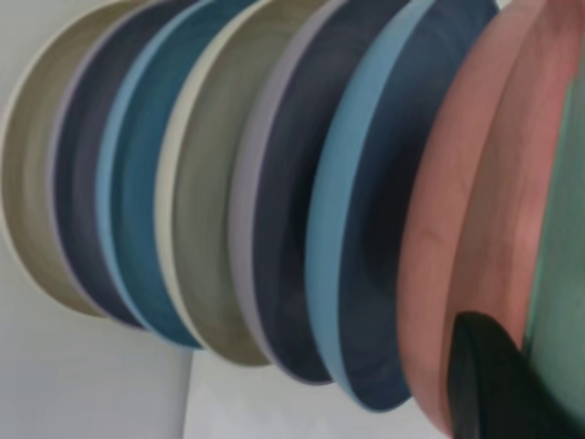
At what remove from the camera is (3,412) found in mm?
575

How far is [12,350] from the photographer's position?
1.902 feet

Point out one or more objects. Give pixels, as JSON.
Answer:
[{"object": "green plate", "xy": [562, 274]}, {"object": "pink plate", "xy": [475, 201]}]
